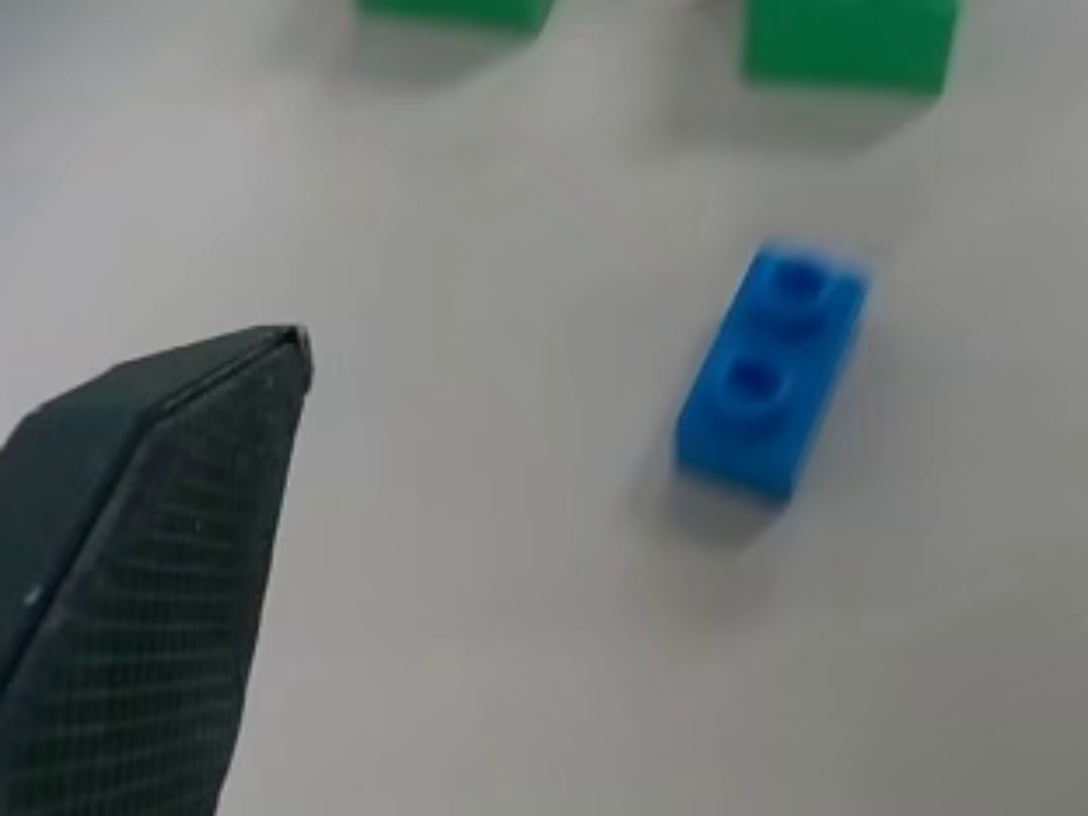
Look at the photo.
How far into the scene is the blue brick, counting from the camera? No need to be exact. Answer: 169 millimetres, roughly.
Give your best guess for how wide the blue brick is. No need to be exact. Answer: Just about 17 millimetres.
